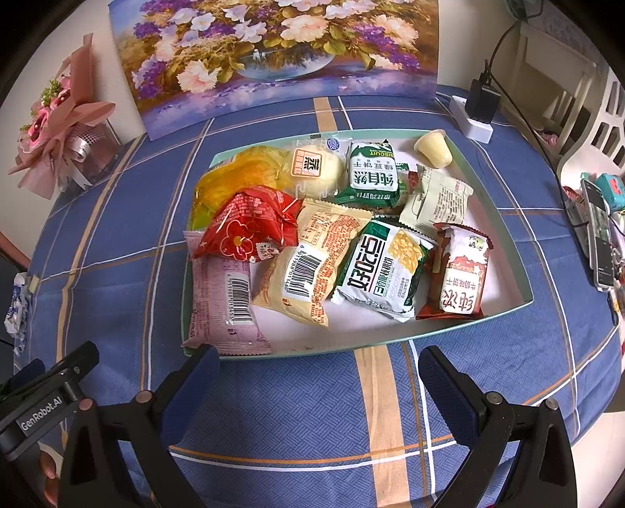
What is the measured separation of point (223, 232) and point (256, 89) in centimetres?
34.6

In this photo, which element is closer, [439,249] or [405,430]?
[405,430]

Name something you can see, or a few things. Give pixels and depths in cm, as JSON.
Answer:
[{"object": "orange-yellow bag", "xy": [238, 176], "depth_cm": 18.4}]

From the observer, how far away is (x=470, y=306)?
154 mm

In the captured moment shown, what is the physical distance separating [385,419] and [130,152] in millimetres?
644

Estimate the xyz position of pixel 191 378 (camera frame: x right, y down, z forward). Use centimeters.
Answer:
(-4.7, 3.9, 7.7)

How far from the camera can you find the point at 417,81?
0.306 metres

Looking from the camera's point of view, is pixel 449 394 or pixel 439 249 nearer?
pixel 449 394

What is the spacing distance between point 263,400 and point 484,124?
0.464m

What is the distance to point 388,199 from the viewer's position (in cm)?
18.6

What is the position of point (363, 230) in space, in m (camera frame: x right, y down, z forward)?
(0.036, -0.034, 0.178)

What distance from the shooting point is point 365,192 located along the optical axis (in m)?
0.184

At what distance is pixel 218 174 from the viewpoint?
18.4 cm

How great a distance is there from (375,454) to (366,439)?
1.6 centimetres

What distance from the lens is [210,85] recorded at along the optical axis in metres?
0.300

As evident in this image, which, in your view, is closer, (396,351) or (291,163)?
(396,351)

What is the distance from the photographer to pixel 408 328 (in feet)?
0.573

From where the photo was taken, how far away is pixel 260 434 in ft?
0.494
